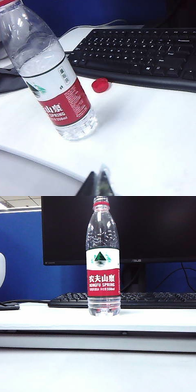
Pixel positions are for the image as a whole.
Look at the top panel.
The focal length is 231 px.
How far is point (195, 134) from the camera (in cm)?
30.7
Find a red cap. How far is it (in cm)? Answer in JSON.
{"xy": [100, 85], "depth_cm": 44.6}
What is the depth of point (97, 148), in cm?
33.5
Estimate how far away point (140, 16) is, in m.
0.65
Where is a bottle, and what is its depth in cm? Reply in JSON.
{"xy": [50, 69], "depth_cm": 28.3}
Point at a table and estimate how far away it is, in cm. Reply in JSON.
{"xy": [182, 129], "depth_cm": 31.9}
